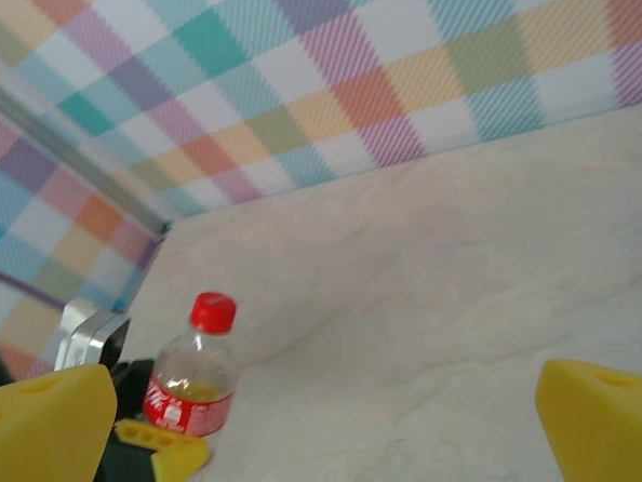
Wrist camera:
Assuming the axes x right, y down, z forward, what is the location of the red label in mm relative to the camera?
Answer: [-102, 130, 291]
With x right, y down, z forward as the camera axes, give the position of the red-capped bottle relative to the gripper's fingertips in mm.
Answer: [-87, 73, 200]
